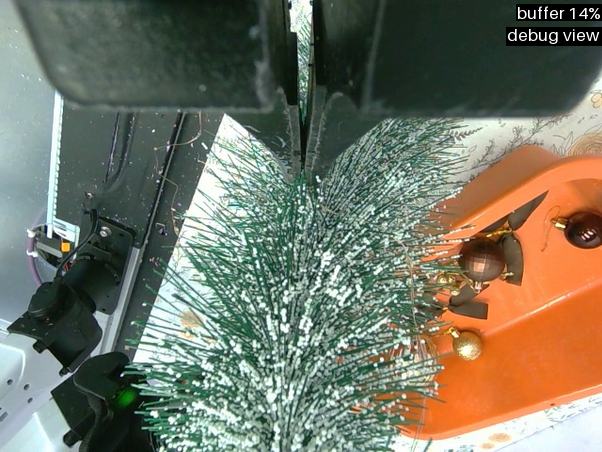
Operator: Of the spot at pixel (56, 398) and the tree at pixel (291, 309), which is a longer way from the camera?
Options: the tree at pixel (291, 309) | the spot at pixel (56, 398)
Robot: the spot at pixel (56, 398)
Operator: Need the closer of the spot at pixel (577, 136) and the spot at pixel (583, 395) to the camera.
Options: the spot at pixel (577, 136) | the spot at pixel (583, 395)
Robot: the spot at pixel (577, 136)
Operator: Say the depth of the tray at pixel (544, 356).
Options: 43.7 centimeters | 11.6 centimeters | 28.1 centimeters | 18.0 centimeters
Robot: 43.7 centimeters
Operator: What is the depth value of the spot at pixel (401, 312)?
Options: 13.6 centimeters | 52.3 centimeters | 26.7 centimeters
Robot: 13.6 centimeters
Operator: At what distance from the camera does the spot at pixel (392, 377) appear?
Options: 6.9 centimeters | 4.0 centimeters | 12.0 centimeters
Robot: 12.0 centimeters
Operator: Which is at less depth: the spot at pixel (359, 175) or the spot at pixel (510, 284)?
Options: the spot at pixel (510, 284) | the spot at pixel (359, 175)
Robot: the spot at pixel (359, 175)
